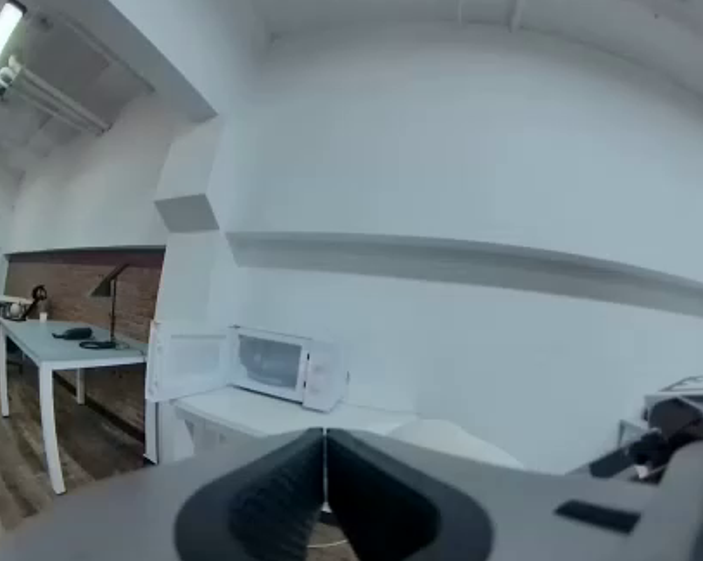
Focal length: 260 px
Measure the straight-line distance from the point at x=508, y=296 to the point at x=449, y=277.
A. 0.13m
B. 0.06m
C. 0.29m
C
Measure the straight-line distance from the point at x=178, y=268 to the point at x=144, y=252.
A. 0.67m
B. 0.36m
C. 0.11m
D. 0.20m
A
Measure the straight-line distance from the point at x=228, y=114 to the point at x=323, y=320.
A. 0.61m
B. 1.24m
B
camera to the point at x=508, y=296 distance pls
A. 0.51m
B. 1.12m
B
